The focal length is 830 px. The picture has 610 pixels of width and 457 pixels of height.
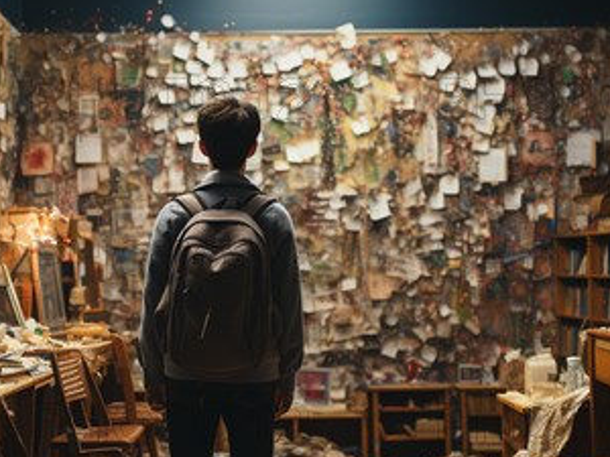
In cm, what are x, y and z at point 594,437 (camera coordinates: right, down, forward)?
(109, 79, 324)

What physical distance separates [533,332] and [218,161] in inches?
158

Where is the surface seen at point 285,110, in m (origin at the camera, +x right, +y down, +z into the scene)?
(-0.14, -0.80, 5.72)

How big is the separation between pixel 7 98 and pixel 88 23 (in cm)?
85

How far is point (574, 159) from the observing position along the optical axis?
5825mm

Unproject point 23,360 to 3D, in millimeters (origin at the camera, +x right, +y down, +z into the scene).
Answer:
(-1135, 533, 3254)

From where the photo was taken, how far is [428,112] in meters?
5.79

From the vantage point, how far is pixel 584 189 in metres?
5.77

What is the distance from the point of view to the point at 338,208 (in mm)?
5722

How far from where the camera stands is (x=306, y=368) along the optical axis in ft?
18.5

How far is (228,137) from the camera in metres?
2.31

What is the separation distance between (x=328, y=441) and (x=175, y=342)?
11.3 ft

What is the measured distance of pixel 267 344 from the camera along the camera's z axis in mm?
2174

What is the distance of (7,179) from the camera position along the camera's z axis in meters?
5.28

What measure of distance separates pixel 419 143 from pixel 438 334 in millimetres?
1307

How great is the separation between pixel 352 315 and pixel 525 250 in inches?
49.6

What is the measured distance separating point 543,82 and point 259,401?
4.33 m

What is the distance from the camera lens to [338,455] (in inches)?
202
